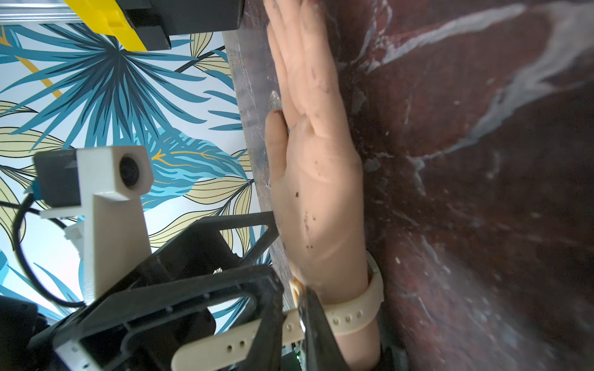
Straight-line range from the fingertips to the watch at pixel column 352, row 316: 3.0 cm.
